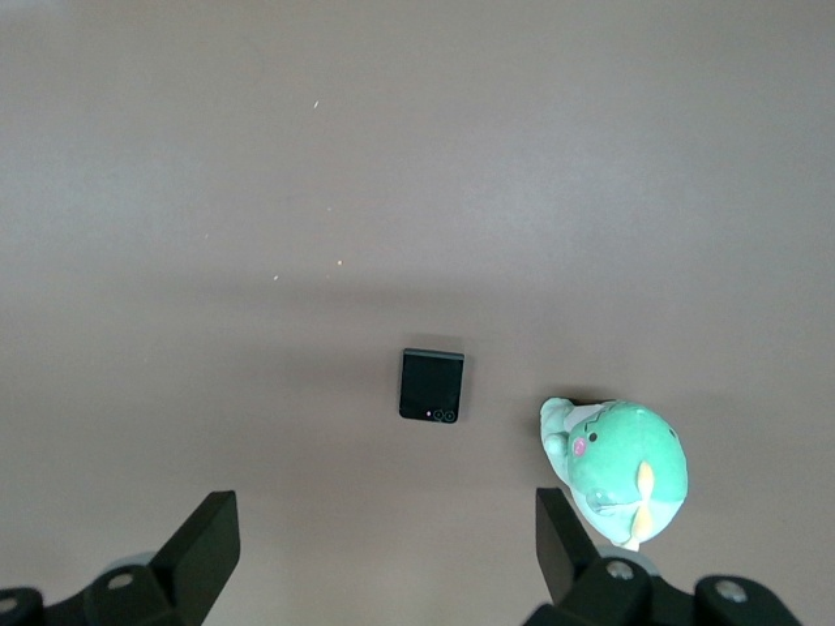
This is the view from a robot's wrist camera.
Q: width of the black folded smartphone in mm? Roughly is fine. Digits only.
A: 70
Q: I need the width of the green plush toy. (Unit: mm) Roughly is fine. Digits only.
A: 102
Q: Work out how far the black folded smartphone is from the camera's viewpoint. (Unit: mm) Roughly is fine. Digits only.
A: 592
